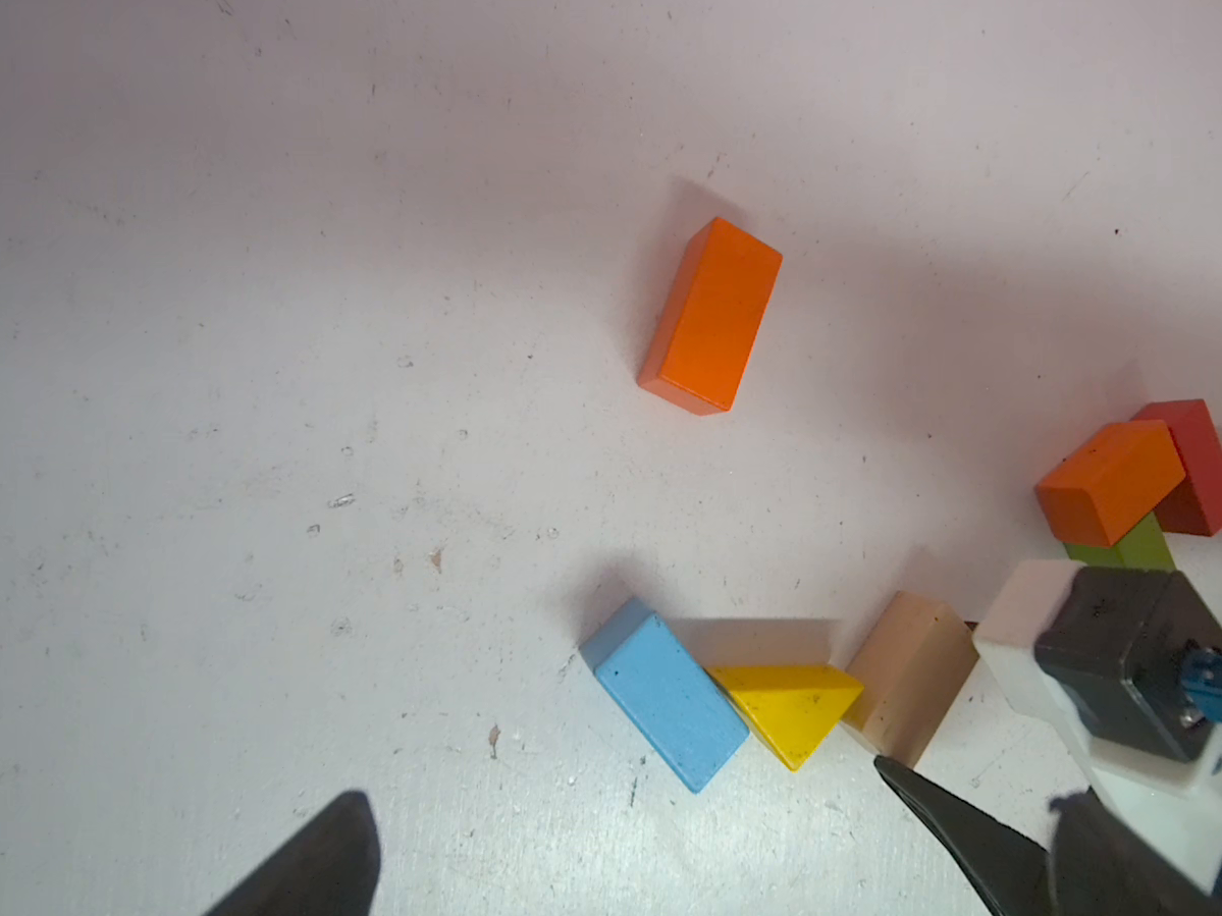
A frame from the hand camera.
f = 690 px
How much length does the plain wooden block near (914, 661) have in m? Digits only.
0.059
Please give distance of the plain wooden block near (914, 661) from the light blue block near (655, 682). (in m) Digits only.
0.105
